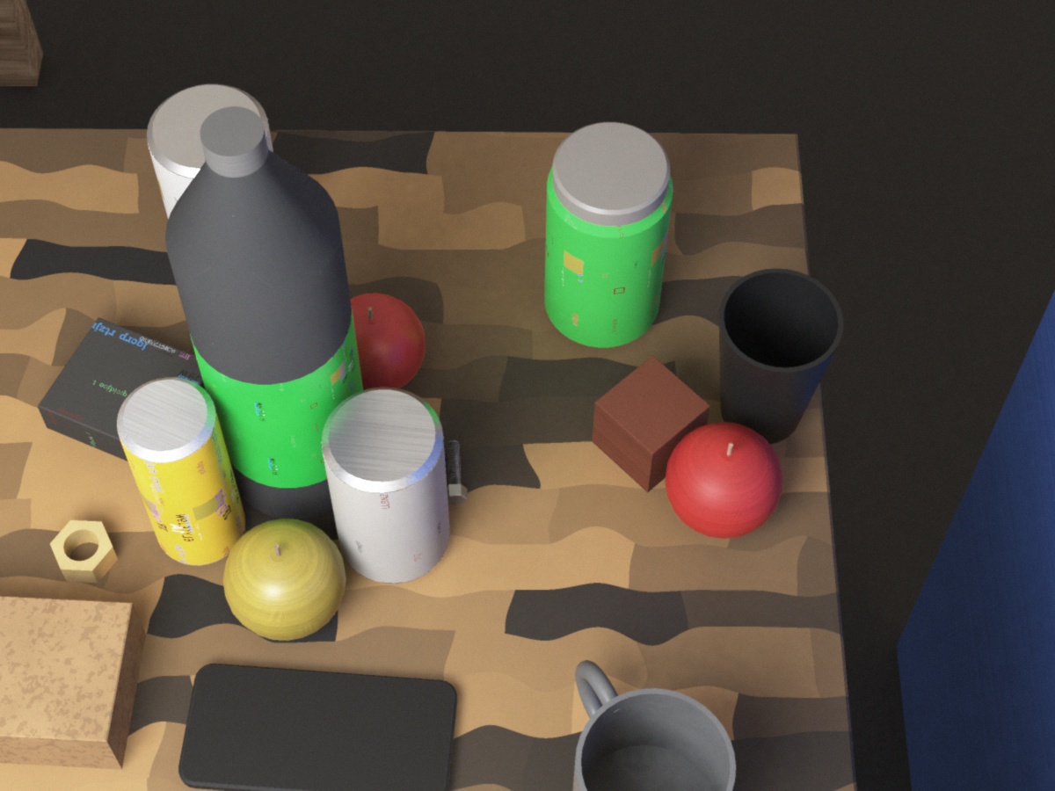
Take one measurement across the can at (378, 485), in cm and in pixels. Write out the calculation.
Real size ≈ 6.4 cm
Endpoints: (330, 489), (446, 481)
Apparent size = sqrt((446 - 330)^2 + (489 - 481)^2) = 116 px
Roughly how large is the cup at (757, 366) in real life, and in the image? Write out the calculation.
Real size ≈ 10.5 cm
Endpoints: (730, 422), (804, 273)
Apparent size = sqrt((804 - 730)^2 + (422 - 273)^2) = 166 px
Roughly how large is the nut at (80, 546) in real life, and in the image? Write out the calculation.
Real size ≈ 4.0 cm
Endpoints: (70, 520), (96, 582)
Apparent size = sqrt((96 - 70)^2 + (582 - 520)^2) = 67 px
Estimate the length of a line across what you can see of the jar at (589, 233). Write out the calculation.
Real size ≈ 7.1 cm
Endpoints: (546, 232), (667, 236)
Apparent size = sqrt((667 - 546)^2 + (236 - 232)^2) = 121 px
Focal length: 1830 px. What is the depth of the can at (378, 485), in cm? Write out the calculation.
Distance from the camera = focal length * real size / apparent size = 1830 * 6.4 / 116 = 101.0 cm
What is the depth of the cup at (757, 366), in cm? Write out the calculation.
Distance from the camera = focal length * real size / apparent size = 1830 * 10.5 / 166 = 115.8 cm
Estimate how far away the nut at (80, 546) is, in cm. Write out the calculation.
Distance from the camera = focal length * real size / apparent size = 1830 * 4.0 / 67 = 109.3 cm
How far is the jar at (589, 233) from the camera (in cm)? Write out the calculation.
Distance from the camera = focal length * real size / apparent size = 1830 * 7.1 / 121 = 107.4 cm
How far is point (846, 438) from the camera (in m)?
2.172
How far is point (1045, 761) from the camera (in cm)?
145.1
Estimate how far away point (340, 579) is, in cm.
103.4
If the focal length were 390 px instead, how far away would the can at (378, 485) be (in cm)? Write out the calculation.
Distance from the camera = focal length * real size / apparent size = 390 * 6.4 / 116 = 21.5 cm
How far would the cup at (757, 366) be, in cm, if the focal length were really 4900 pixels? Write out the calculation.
Distance from the camera = focal length * real size / apparent size = 4900 * 10.5 / 166 = 309.9 cm
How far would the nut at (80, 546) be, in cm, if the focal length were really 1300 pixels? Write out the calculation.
Distance from the camera = focal length * real size / apparent size = 1300 * 4.0 / 67 = 77.6 cm
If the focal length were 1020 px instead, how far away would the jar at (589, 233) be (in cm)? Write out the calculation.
Distance from the camera = focal length * real size / apparent size = 1020 * 7.1 / 121 = 59.9 cm
